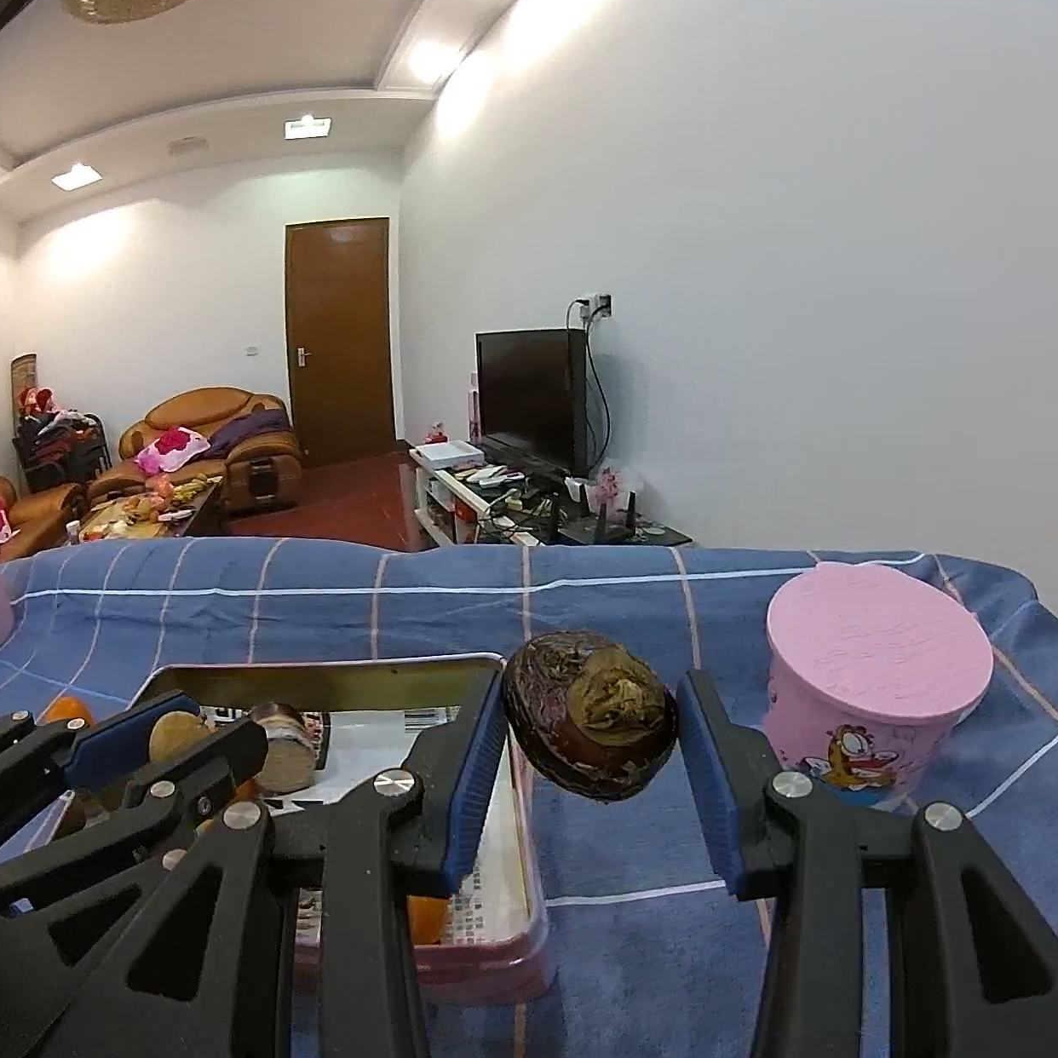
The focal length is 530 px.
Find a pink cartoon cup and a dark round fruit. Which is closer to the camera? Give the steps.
Pink cartoon cup: pixel (877, 662), depth ≈ 17.4 cm
Dark round fruit: pixel (593, 715), depth ≈ 10.2 cm
Compare the depths: 10.2 < 17.4
Closer to the camera: dark round fruit
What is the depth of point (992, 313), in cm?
59.5
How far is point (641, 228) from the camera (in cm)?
128.7
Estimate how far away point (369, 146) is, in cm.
308.5
